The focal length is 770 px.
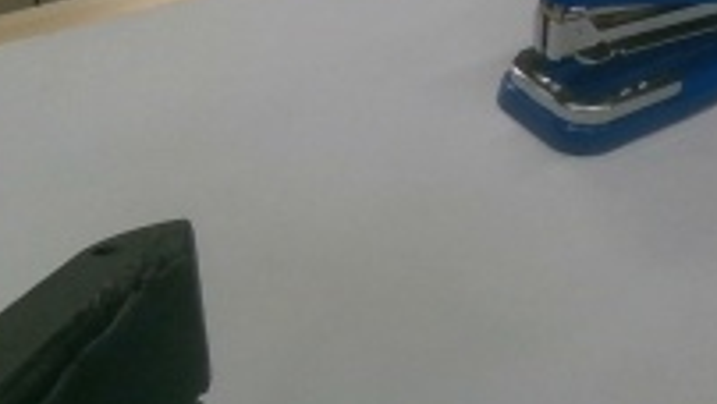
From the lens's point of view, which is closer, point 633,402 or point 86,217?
point 633,402

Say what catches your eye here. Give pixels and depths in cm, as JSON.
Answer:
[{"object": "stapler", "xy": [658, 40], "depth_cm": 26.9}]

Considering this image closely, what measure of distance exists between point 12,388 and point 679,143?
24.2 centimetres

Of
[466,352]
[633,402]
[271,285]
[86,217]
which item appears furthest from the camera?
[86,217]

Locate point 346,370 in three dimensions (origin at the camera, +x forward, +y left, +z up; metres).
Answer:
(0.203, 0.002, -0.044)

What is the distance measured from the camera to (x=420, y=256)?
9.15 inches

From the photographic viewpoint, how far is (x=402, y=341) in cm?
20.8

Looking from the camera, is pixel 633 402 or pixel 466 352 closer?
pixel 633 402

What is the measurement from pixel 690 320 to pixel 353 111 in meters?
0.15

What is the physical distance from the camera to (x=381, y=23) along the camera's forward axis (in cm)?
36.1

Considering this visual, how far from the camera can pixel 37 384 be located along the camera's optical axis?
0.07 meters

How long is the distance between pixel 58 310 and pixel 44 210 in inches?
8.47

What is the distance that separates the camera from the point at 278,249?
0.24 m

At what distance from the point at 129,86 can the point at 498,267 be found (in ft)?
0.62

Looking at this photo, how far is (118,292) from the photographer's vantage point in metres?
0.08

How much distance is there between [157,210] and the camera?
26.8cm

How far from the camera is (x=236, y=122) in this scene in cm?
30.6

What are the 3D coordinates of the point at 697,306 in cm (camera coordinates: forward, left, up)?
(20.1, -9.3, -2.9)
